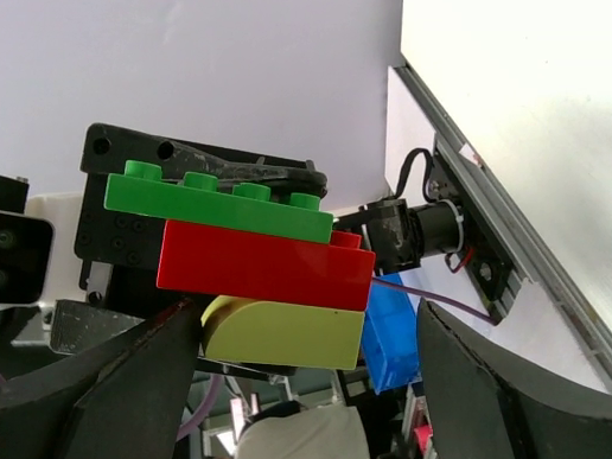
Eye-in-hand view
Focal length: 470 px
Give me the range from the camera to the point at [418, 68]. [inches] Just the number.
24.5
Give me the range from the camera to the point at [23, 426]. [inches] Just the number.
2.5
Give me the range from the camera to the point at [176, 424]. [inches] Just the number.
4.8
Give me the range from the camera to the point at [34, 17]. [inches] Just the number.
23.8
Give me the range from the camera to the point at [286, 281]. [inches] Just the number.
5.4
